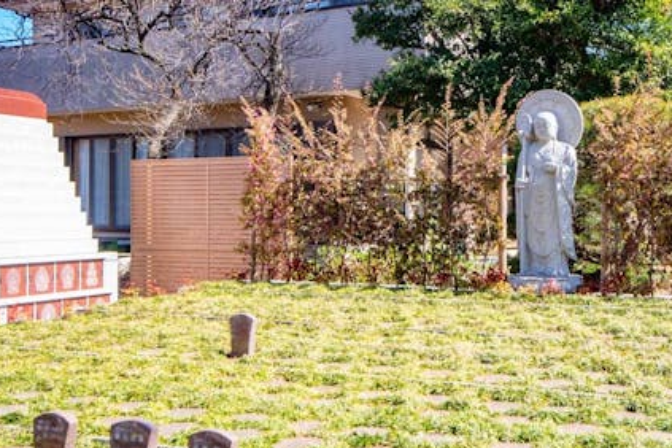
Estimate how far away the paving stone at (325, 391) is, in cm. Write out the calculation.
Opposite edges: (309, 390), (342, 390)
Real span ≈ 21.1 cm
Apparent span = 342 - 309 = 33 px
Focal length ≈ 870 px
Distance = focal length * real span / apparent span = 870 * 21.1 / 33 = 556.3 cm
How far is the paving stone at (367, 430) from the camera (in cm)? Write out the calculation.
Opposite edges: (351, 430), (387, 432)
Real span ≈ 18.4 cm
Apparent span = sqrt((387 - 351)^2 + (432 - 430)^2) = 36 px
Distance = focal length * real span / apparent span = 870 * 18.4 / 36 = 444.7 cm
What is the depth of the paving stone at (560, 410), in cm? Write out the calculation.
Opposite edges: (541, 409), (575, 410)
Real span ≈ 19.4 cm
Apparent span = sqrt((575 - 541)^2 + (410 - 409)^2) = 34 px
Distance = focal length * real span / apparent span = 870 * 19.4 / 34 = 496.4 cm
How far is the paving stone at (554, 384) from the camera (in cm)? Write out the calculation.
Opposite edges: (536, 383), (573, 383)
Real span ≈ 24.0 cm
Apparent span = 573 - 536 = 37 px
Distance = focal length * real span / apparent span = 870 * 24.0 / 37 = 564.3 cm
